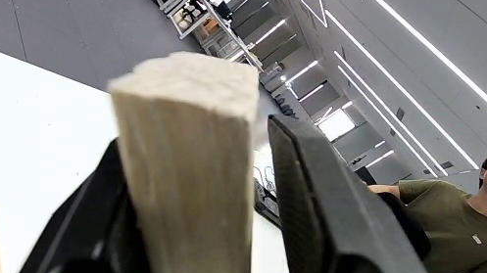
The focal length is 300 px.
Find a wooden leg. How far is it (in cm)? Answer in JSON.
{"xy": [192, 179], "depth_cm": 6.1}
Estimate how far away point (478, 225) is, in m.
1.136
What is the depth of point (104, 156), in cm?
7.0
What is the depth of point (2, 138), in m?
0.307
